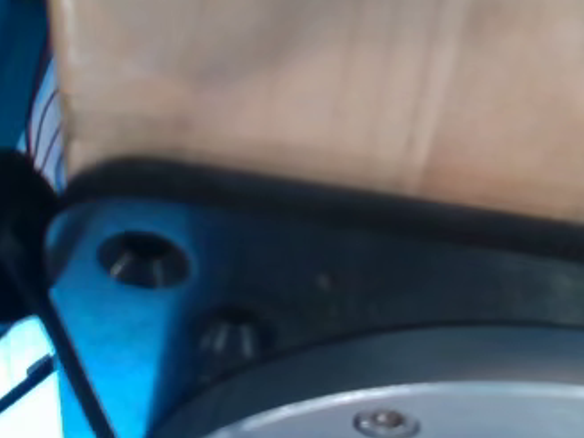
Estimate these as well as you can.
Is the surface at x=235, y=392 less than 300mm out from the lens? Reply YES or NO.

YES

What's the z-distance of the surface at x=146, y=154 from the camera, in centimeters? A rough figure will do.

Depth: 13cm.

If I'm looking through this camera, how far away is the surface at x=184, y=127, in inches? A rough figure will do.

The surface at x=184, y=127 sits about 5in away.

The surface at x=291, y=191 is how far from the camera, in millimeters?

131mm, roughly.

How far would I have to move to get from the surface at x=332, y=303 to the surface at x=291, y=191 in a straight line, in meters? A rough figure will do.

Straight line: 0.02m.

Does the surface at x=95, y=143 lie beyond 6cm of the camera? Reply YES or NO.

YES

